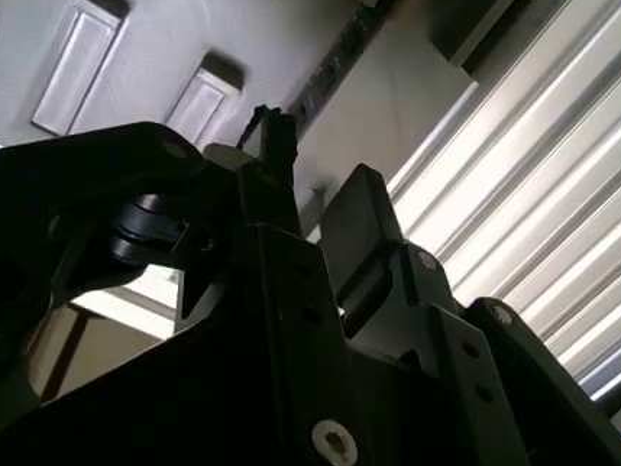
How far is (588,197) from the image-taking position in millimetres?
256

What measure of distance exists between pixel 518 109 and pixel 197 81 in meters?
0.128

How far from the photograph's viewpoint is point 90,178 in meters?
0.086

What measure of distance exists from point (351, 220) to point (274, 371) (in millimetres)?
72

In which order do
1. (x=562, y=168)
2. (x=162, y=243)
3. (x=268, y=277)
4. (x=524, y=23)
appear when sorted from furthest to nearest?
1. (x=562, y=168)
2. (x=524, y=23)
3. (x=162, y=243)
4. (x=268, y=277)

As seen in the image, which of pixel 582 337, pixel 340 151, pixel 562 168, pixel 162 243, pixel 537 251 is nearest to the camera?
pixel 162 243

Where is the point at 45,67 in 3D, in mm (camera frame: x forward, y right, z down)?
(192, -92, -58)

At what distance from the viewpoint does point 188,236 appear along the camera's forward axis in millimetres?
107

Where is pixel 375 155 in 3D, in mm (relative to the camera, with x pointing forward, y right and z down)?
(228, 26, -31)

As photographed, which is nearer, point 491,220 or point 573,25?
point 573,25

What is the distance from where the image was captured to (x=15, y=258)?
70 mm

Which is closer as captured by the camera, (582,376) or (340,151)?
(340,151)

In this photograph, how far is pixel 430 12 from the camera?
19.7 centimetres

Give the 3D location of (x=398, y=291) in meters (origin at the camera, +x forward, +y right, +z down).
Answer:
(0.111, 0.017, 0.011)

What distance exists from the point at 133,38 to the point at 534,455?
0.572 feet

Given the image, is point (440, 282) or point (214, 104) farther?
point (214, 104)

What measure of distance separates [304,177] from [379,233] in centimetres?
11.1

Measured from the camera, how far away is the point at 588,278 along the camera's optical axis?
283 millimetres

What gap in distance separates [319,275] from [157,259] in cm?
3.2

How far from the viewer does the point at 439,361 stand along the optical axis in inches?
3.52

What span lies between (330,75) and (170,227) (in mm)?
118

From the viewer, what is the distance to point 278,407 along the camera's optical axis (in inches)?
2.63

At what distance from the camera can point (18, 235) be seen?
0.238ft
